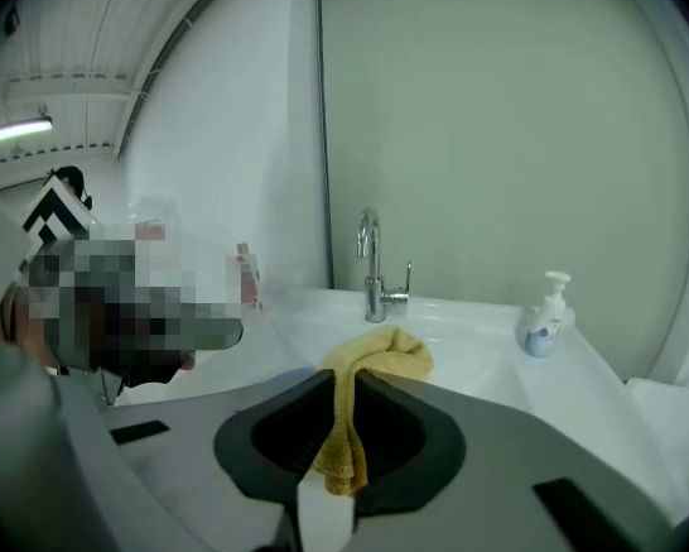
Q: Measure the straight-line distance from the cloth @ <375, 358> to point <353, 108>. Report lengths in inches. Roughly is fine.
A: approx. 29 in
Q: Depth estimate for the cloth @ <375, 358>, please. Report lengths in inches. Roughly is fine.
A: approx. 4 in
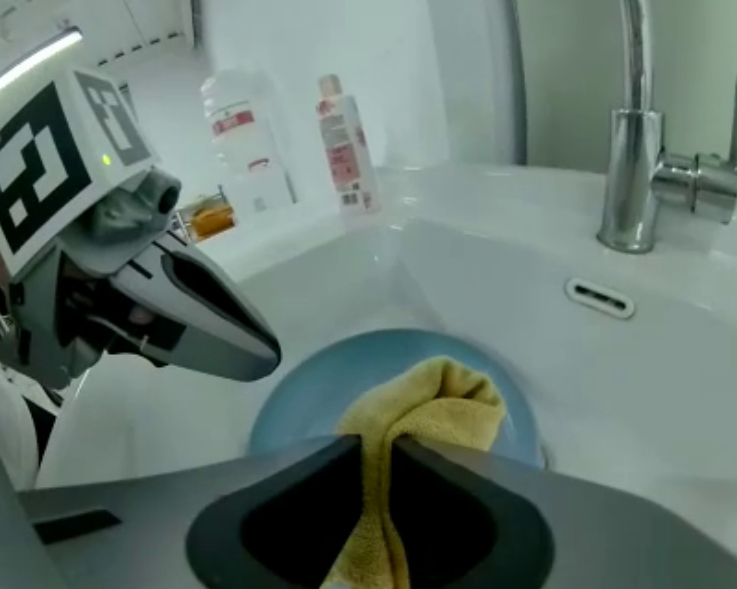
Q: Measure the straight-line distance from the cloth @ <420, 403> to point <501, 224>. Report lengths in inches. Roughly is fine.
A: approx. 9 in
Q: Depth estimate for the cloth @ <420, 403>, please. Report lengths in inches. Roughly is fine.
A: approx. 4 in
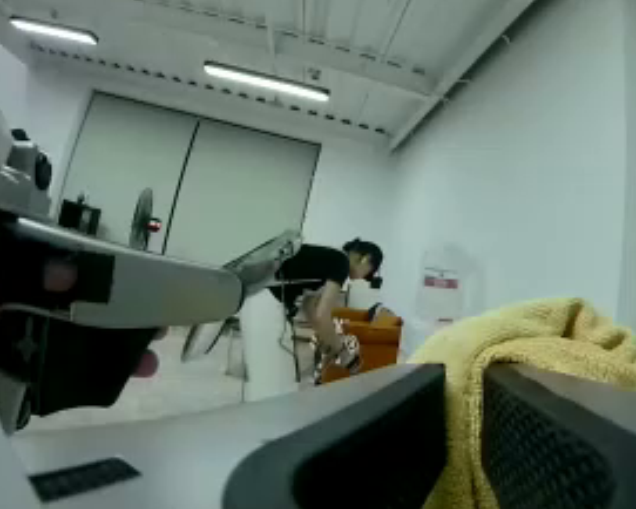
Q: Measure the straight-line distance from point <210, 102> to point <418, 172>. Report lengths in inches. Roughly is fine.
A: approx. 121 in
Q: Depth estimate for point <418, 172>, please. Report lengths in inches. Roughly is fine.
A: approx. 135 in
